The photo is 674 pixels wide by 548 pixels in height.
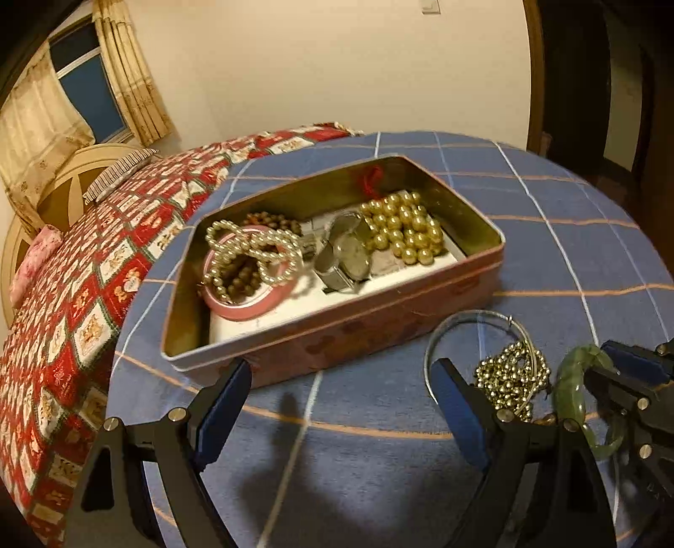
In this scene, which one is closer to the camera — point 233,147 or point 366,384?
point 366,384

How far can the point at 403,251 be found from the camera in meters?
0.180

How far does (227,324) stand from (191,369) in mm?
64

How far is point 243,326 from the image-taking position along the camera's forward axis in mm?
174

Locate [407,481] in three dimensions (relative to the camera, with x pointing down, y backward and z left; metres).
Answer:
(0.089, -0.094, -0.032)

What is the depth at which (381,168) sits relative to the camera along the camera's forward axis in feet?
0.718

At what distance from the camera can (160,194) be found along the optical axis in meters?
0.459

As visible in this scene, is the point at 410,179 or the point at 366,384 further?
the point at 410,179

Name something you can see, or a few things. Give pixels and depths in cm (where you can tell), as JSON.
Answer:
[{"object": "red tassel", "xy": [370, 181], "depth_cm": 22.1}, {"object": "pearl string", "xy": [252, 253]}, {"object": "tin", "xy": [337, 332], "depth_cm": 12.1}, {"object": "silver bangle", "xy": [433, 341]}, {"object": "pink bangle", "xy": [249, 310]}, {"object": "watch", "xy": [349, 253], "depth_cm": 16.9}]

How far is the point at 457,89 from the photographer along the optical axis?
86.3 cm

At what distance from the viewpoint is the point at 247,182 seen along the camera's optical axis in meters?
0.315

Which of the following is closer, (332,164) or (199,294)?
(199,294)

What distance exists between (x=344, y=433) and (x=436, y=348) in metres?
0.069

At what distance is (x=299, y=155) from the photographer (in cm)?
34.7

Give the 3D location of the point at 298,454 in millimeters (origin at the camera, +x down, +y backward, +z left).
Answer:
(84, -113, 21)

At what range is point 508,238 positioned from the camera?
181 millimetres

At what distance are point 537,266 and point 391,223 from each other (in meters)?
0.122

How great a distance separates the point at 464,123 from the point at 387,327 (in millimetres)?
1349
